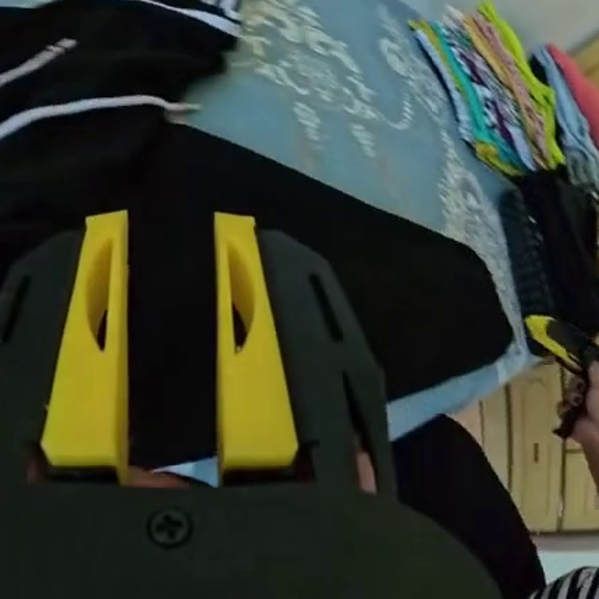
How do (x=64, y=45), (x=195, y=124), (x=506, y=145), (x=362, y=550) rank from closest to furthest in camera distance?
(x=362, y=550) → (x=64, y=45) → (x=195, y=124) → (x=506, y=145)

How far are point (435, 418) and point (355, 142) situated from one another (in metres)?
0.36

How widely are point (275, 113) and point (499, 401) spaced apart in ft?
5.56

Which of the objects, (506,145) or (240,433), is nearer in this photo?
(240,433)

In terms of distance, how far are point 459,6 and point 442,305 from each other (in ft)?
3.23

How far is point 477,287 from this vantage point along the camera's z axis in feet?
1.98

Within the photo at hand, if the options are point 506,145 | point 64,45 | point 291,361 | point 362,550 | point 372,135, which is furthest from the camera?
point 506,145

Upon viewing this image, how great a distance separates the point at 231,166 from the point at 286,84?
0.600ft

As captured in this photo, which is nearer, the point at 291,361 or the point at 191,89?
the point at 291,361

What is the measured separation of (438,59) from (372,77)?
0.37m

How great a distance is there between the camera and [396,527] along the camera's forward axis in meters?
0.06

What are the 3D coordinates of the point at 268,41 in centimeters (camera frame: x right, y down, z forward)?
(-2.2, -33.0, 44.2)

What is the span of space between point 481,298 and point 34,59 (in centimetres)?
64.8

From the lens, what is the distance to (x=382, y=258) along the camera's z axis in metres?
0.46

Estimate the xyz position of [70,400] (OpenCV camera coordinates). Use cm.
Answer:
(-4.1, 2.1, 6.5)

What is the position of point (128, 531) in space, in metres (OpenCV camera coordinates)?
(-0.022, 0.035, 0.048)

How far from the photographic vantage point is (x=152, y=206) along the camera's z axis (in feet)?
0.91

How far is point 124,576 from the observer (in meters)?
0.04

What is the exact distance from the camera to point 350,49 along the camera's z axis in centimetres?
58.4

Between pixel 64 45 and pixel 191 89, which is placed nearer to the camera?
pixel 64 45

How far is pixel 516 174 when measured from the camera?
2.923ft

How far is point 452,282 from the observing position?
1.815 feet

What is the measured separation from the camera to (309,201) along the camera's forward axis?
39.7 cm
